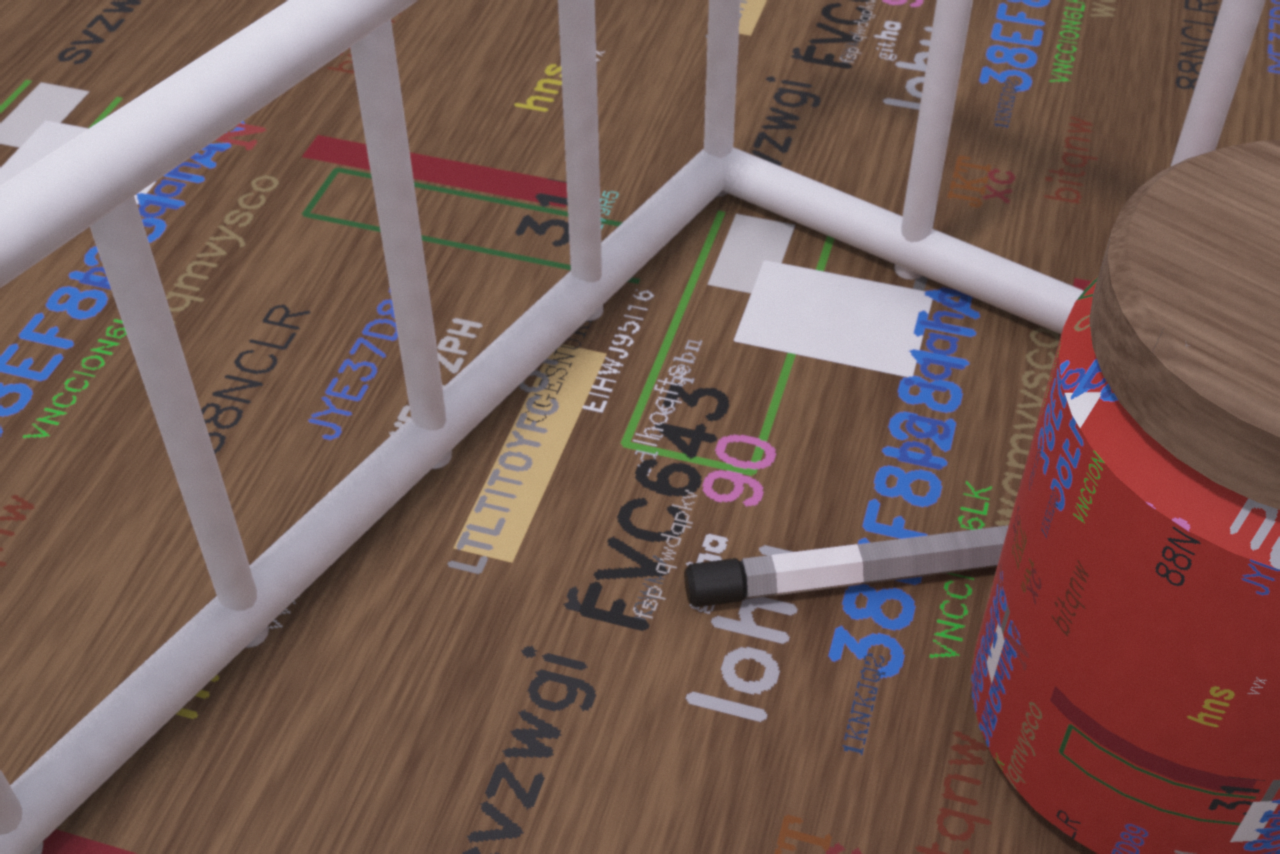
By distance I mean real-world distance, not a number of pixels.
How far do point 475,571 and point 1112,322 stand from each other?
5.41 inches

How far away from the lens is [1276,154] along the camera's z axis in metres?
0.21

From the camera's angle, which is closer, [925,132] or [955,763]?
[955,763]

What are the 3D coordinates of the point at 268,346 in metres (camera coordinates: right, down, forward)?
(-0.080, -0.017, 0.328)

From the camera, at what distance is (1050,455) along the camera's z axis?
211 millimetres

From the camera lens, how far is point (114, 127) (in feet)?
0.65

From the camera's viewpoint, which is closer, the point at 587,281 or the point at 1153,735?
the point at 1153,735

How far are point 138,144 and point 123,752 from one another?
0.11 metres

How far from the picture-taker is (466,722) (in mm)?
265

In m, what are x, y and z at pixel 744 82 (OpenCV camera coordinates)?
(0.027, -0.089, 0.394)

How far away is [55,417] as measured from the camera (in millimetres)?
314

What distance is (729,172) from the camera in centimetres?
35.3

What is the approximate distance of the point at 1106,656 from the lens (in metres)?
0.21

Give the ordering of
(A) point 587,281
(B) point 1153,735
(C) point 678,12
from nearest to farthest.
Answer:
(B) point 1153,735 → (A) point 587,281 → (C) point 678,12

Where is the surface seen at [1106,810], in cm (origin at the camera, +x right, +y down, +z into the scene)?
(7.1, 5.8, 23.3)

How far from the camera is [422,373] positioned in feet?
0.94

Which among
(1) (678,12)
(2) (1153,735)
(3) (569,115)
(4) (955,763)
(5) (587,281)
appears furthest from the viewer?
(1) (678,12)

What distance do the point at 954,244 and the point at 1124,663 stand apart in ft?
0.47

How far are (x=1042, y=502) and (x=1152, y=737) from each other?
1.44 inches

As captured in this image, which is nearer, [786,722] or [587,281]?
[786,722]

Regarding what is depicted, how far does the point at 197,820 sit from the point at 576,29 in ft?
0.50

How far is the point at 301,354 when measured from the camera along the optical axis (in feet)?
1.07

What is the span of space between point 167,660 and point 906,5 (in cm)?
27.0
